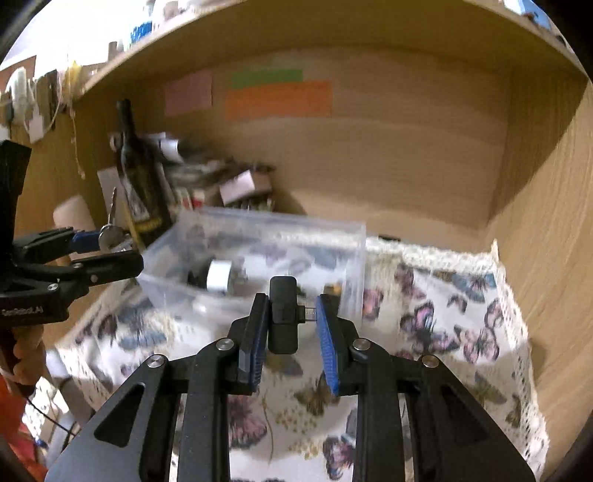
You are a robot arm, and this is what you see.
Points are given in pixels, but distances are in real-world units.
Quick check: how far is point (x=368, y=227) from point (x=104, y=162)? about 59.1 centimeters
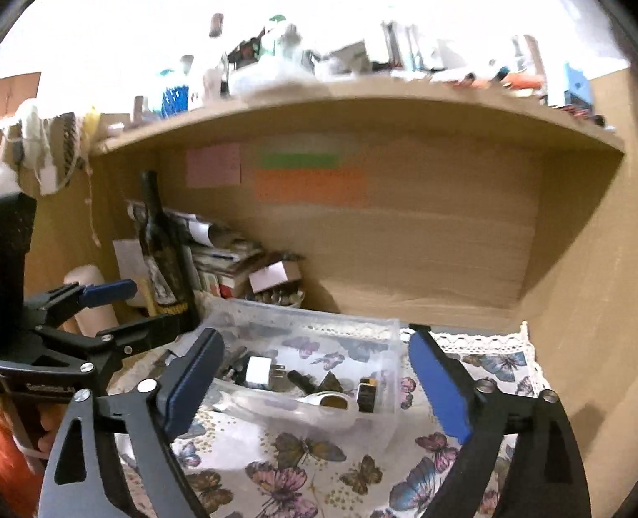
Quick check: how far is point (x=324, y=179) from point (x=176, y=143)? about 28.1 centimeters
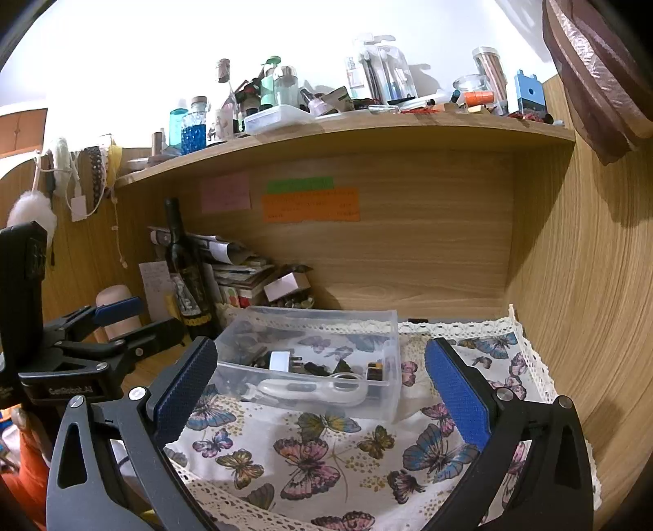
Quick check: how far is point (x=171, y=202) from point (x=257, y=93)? about 26.7 centimeters
